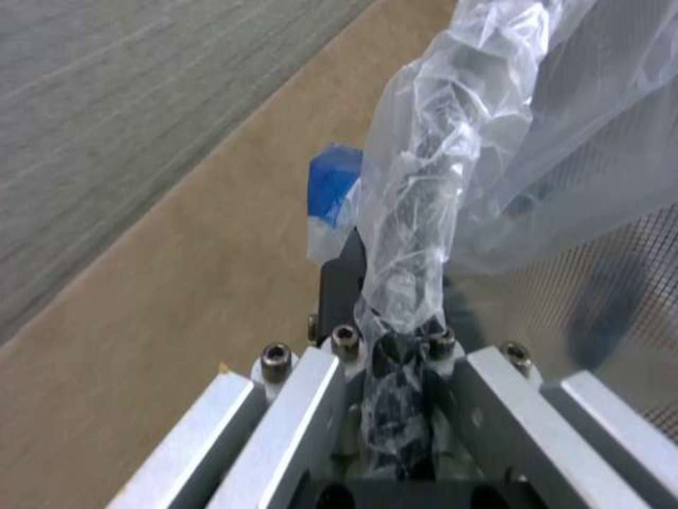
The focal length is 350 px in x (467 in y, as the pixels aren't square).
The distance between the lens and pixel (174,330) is 18.1 in.
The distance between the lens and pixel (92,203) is 19.5 in.
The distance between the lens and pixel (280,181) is 25.1 in.
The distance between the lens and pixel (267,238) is 22.6 in.
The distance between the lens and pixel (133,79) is 24.4 in.
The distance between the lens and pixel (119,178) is 20.8 in.
